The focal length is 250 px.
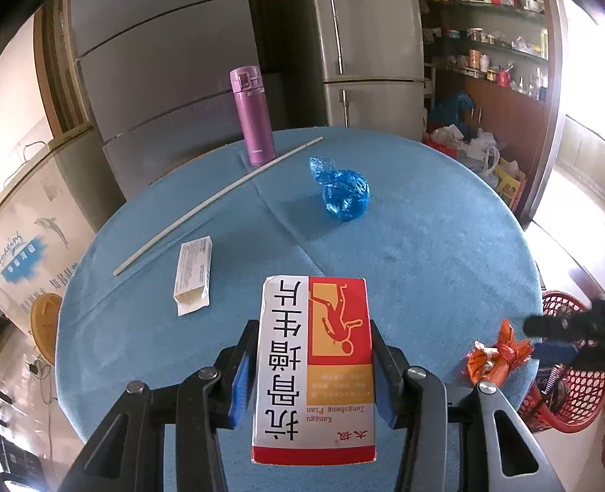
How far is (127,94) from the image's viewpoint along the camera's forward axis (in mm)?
500

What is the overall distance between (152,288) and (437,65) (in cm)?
187.2

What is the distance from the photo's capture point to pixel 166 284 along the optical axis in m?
0.29

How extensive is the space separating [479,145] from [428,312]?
1352mm

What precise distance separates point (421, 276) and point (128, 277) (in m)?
0.41

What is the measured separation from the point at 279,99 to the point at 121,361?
1.48m

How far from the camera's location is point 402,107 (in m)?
0.91

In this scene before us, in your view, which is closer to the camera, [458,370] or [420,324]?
[458,370]

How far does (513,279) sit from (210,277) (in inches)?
15.09

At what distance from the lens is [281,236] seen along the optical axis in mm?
334

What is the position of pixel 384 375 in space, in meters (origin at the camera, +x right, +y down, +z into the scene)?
(0.028, 0.044, 0.074)

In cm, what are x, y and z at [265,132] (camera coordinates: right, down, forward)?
(-7.9, -24.2, 48.6)

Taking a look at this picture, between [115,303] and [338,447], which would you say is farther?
[115,303]

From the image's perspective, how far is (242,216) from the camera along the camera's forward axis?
383mm

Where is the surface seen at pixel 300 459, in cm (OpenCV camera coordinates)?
(-0.1, 7.4, 6.3)

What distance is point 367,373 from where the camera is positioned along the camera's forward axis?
8.5cm

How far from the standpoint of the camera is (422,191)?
38.0 centimetres

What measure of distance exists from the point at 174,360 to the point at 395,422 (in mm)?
234

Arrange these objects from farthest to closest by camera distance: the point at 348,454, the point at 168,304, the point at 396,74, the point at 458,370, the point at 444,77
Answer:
1. the point at 444,77
2. the point at 396,74
3. the point at 168,304
4. the point at 458,370
5. the point at 348,454

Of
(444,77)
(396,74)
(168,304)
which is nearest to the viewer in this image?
(168,304)

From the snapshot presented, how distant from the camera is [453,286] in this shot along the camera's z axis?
23.7 centimetres

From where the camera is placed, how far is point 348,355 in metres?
0.09
